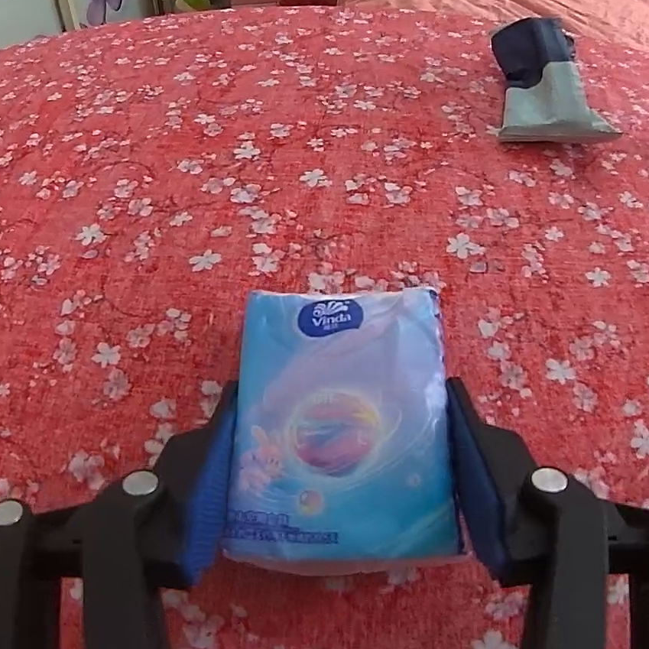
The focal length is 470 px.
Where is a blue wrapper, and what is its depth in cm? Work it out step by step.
Position in the image: (342, 459)
Opposite edges: (236, 434), (447, 429)
Span in pixels = √((447 − 236)² + (434 − 429)²) = 211 px
Actual span ≈ 4.6 cm
Depth = focal length × actual span ÷ span in pixels = 470 × 4.6 ÷ 211 = 10.2 cm
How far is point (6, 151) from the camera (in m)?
0.210
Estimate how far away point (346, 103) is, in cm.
23.1
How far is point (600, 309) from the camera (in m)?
0.153
